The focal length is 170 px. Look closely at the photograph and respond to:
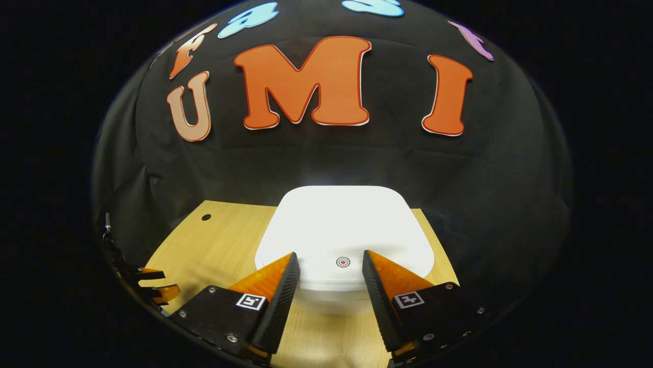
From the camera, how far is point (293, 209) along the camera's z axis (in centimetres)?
23.6

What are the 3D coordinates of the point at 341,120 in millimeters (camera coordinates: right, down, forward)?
(33, -188, 366)

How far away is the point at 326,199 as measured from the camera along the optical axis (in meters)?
0.259

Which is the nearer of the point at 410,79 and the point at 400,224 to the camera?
the point at 400,224

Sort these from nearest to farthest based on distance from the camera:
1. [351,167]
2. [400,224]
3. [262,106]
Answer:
[400,224] → [262,106] → [351,167]

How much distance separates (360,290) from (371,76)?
43.5cm

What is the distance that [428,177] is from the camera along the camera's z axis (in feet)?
1.549

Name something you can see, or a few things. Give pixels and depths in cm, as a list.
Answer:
- bin lid (344, 232): 19.2 cm

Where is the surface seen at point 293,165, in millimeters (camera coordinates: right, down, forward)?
(-105, -79, 494)

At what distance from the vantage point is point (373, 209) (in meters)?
0.233

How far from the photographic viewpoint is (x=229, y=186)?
2.006 feet

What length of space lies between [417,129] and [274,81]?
39.0 cm

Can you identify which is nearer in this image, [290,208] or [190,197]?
[290,208]

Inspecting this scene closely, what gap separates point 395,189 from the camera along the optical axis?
527 mm

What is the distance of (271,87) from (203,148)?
0.378 metres

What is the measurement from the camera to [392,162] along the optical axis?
0.450m

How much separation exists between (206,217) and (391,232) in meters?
0.776

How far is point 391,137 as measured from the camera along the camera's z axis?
0.392m
